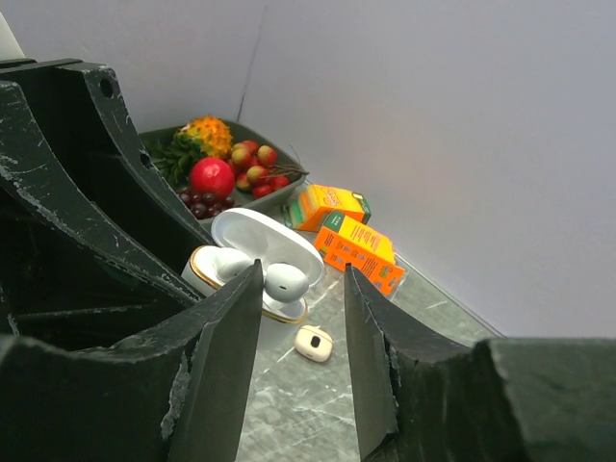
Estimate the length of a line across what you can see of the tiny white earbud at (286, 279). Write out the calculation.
Real size ~ 1.6 cm
Edge pixels: (281, 301), (291, 264)
Size in pixels = sqrt((291 - 281)**2 + (301 - 264)**2) = 38 px
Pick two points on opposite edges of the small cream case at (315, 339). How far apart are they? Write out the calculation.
Real size ~ 4.2 cm
Edge pixels: (306, 356), (321, 330)
Size in pixels = sqrt((321 - 306)**2 + (356 - 330)**2) = 30 px
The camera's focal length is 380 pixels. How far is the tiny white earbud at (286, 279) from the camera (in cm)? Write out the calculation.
Distance = focal length * real size / size in pixels = 380 * 1.6 / 38 = 16.0 cm
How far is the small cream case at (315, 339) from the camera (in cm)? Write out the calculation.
Distance = focal length * real size / size in pixels = 380 * 4.2 / 30 = 53.2 cm
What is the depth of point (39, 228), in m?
0.128
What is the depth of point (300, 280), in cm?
15.4
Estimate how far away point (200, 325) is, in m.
0.087
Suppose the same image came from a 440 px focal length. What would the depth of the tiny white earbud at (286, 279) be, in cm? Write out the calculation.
Distance = focal length * real size / size in pixels = 440 * 1.6 / 38 = 18.5 cm
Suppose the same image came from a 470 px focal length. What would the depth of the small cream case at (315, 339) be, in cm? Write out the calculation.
Distance = focal length * real size / size in pixels = 470 * 4.2 / 30 = 65.8 cm
